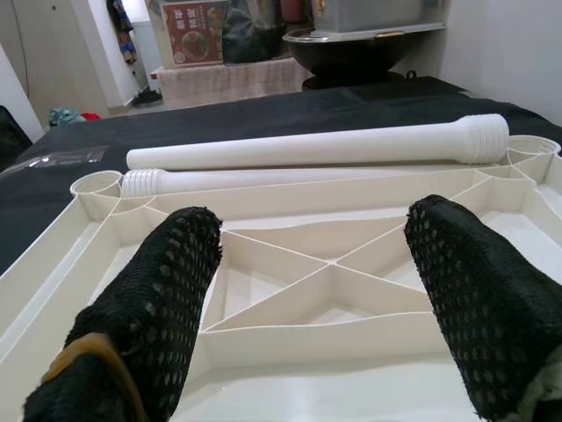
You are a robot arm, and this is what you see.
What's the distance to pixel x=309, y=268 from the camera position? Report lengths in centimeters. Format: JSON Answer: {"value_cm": 24.2}
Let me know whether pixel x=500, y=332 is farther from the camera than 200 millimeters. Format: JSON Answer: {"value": false}
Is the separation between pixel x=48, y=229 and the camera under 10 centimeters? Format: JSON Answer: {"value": false}
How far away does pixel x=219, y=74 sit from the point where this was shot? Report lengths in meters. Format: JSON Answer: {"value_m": 1.083}
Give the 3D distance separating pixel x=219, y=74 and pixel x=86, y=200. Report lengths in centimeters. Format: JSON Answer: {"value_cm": 83.5}
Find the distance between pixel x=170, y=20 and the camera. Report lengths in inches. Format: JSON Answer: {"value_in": 40.5}
